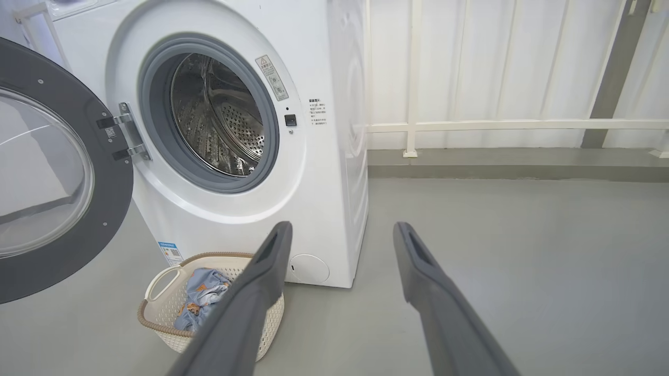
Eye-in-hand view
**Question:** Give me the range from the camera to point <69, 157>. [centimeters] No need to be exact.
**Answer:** approximately 49 centimeters

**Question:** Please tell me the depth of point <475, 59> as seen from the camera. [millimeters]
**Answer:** approximately 1102 millimeters

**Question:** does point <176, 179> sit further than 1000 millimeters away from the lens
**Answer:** nope

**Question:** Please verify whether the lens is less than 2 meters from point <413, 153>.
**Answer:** yep

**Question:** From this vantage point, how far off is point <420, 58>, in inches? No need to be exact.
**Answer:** approximately 46 inches

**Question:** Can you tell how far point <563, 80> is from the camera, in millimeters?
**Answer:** approximately 1058 millimeters

